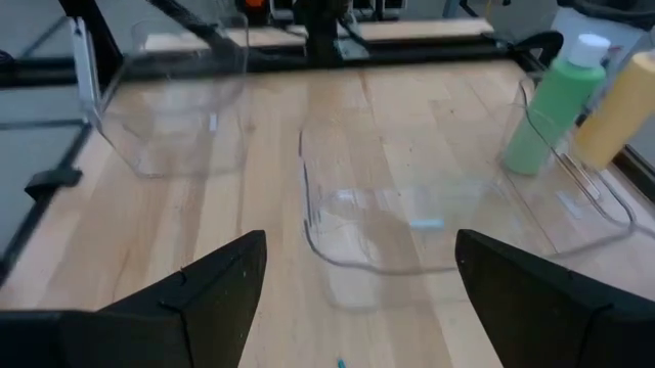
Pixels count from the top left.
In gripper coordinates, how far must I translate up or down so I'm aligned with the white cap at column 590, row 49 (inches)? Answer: Up: 2.7 inches
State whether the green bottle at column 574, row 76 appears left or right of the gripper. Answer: Right
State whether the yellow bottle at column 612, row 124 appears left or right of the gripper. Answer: Right
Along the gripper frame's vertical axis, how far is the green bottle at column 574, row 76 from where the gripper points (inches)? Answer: Up: 1.7 inches
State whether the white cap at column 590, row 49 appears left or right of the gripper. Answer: Right
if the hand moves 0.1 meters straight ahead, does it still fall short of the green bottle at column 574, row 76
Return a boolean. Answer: True
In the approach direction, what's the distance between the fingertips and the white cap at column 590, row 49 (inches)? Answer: 9.7 inches
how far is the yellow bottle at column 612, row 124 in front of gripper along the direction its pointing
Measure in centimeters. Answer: 28.6 centimeters
